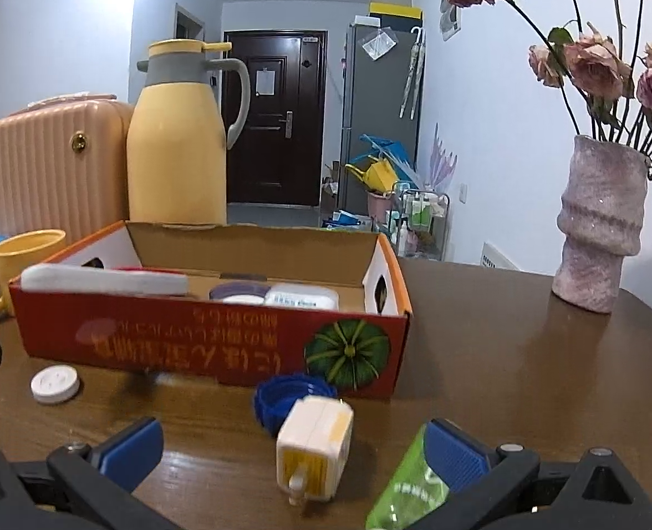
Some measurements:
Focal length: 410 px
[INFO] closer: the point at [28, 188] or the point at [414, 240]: point at [28, 188]
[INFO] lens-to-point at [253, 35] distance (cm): 410
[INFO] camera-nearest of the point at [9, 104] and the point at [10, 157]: point at [10, 157]
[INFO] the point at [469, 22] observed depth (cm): 165
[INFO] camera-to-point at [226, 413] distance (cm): 26
